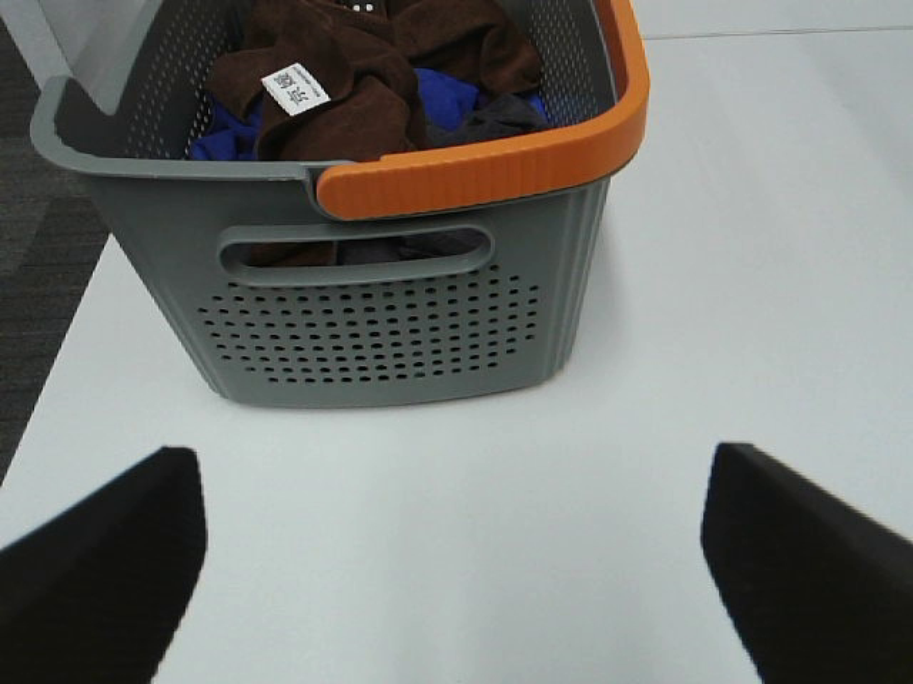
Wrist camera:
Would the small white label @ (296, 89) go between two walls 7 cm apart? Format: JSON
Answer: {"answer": true}
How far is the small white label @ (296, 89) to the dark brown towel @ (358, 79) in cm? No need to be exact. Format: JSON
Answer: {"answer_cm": 4}
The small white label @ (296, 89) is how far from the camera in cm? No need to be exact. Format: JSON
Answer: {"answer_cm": 41}
